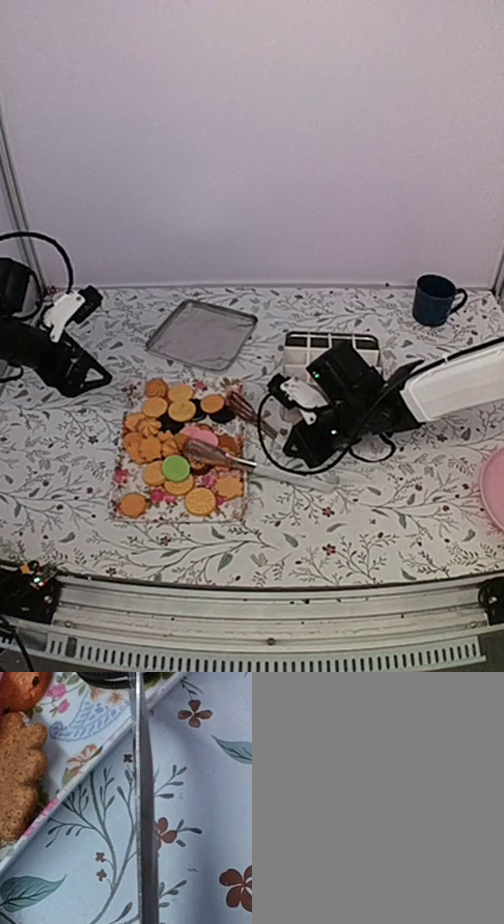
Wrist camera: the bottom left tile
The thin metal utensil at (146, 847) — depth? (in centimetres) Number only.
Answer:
8.1
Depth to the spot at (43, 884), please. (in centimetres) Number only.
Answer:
12.0
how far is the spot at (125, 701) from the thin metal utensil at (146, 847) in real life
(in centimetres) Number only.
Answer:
7.1
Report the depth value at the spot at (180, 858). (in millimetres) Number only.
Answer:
107
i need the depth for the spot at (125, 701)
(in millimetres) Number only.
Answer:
128
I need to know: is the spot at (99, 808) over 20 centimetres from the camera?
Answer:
nope
